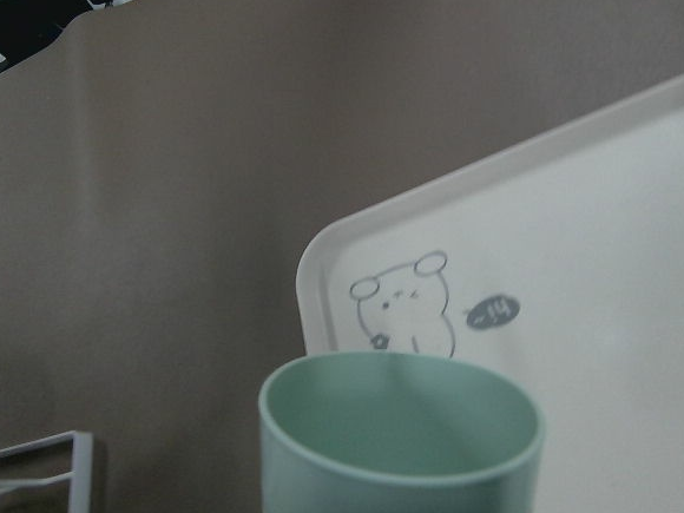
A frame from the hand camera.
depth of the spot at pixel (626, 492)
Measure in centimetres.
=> 23.6
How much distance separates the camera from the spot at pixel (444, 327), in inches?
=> 11.5
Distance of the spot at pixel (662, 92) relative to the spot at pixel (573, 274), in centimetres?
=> 10.6
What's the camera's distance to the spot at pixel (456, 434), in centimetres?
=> 18.4
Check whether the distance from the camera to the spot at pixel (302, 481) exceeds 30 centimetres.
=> No
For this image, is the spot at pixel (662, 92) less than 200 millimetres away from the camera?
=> No
